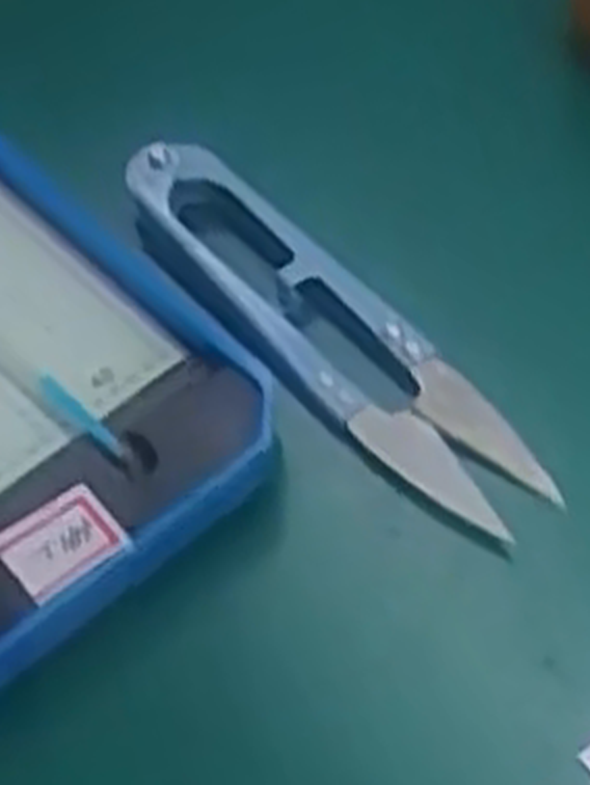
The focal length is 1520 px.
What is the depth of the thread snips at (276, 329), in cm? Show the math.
Edges: (151, 142), (560, 506)
Actual span ≈ 9.6 cm
Span in the image = √((560 − 151)² + (506 − 142)²) = 548 px
Depth = focal length × actual span ÷ span in the image = 1520 × 9.6 ÷ 548 = 26.6 cm
